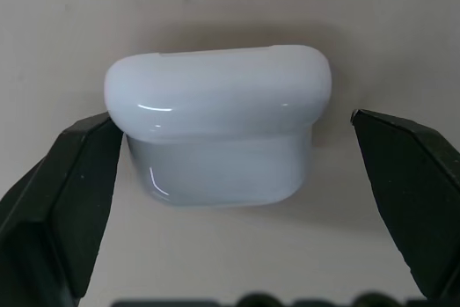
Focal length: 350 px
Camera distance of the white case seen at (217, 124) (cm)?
Around 7.6 cm.
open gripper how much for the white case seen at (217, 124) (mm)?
Best guess: 44 mm.
